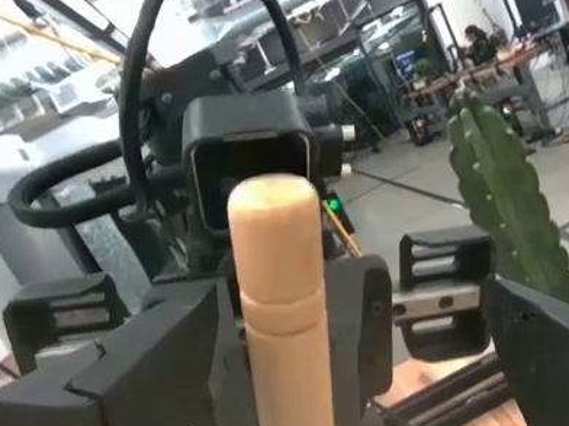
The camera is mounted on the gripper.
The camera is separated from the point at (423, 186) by 500 cm.
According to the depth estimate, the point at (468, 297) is 19 cm from the camera.
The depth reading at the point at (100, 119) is 571 cm.
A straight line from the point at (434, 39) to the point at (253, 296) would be 604 cm long.
